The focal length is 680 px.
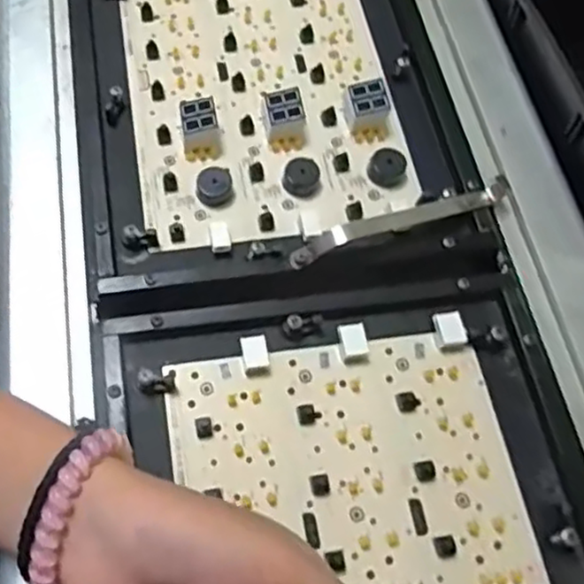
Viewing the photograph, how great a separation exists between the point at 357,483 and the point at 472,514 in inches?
2.22

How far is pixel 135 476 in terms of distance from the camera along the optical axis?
25.9 centimetres

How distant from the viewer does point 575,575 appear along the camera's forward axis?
1.145ft

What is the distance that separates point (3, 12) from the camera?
1.389 ft

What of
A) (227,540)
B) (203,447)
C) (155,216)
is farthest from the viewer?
(155,216)

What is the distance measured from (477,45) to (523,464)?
0.262m

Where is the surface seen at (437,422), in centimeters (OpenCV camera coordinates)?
(7.2, 6.6, 36.8)

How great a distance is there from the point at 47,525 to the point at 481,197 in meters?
0.299

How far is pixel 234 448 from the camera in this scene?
1.141 feet

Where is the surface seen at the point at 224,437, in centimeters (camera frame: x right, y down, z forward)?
(-3.6, 7.4, 34.9)

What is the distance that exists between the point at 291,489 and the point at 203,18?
1.023 ft

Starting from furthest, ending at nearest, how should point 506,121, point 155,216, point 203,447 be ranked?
point 506,121, point 155,216, point 203,447

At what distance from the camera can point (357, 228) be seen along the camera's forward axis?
0.376m

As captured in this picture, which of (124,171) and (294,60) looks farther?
(294,60)

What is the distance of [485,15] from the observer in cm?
46.3

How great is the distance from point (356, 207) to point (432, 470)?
148 mm

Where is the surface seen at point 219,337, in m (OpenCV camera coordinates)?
(-0.040, 0.024, 0.366)

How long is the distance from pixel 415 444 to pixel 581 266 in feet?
0.454

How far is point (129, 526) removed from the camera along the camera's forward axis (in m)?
0.240

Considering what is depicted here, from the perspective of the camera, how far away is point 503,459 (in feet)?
1.204

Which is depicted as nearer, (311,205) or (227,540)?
(227,540)

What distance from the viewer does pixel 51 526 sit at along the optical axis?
0.242 metres
